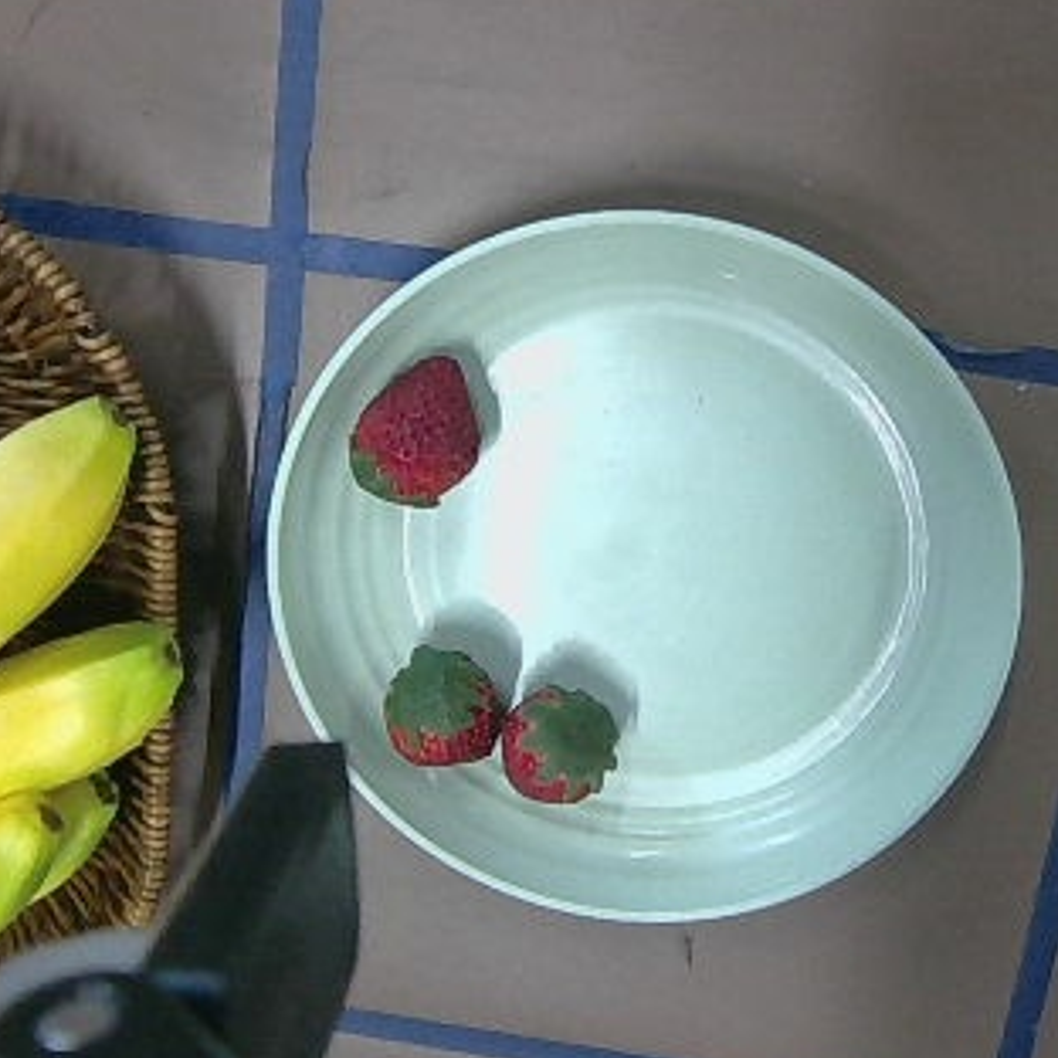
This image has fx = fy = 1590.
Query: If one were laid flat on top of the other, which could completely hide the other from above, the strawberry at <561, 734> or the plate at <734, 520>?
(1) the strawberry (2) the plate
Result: 2
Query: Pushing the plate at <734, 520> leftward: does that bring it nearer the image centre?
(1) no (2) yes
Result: 2
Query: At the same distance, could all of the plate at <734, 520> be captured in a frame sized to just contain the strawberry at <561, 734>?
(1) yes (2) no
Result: 2
